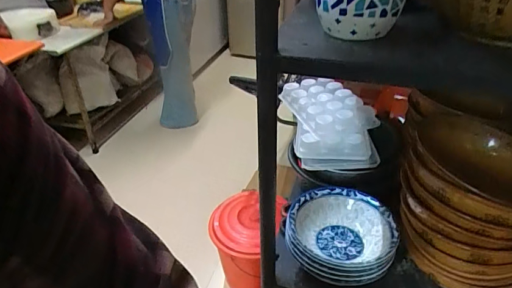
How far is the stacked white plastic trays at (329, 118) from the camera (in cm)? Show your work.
Opposite edges: (284, 84), (377, 165)
Actual size ≈ 24.7 cm
Size in the image = √((377 − 284)² + (165 − 84)²) = 123 px
Focal length ≈ 380 px
Depth = focal length × actual size / size in the image = 380 × 24.7 / 123 = 76.3 cm
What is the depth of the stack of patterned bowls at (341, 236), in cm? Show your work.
Opposite edges: (284, 236), (399, 236)
Actual size ≈ 19.7 cm
Size in the image = 399 − 284 = 115 px
Depth = focal length × actual size / size in the image = 380 × 19.7 / 115 = 65.1 cm
